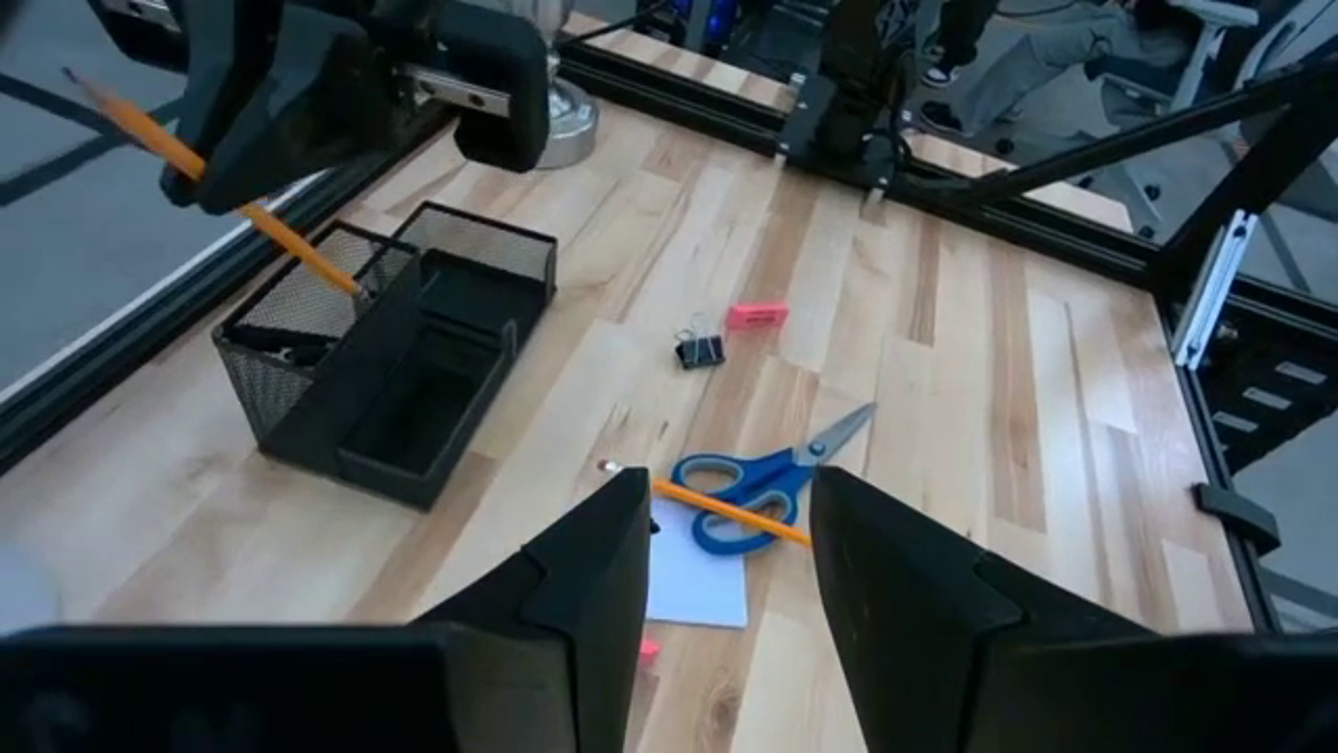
To reach the black organizer at (368,377), does the scissors need to go left or right, judging by the image? -> Left.
Is a gripper opening of 8 centimetres wide enough to fit around the black organizer at (368,377)? -> No.
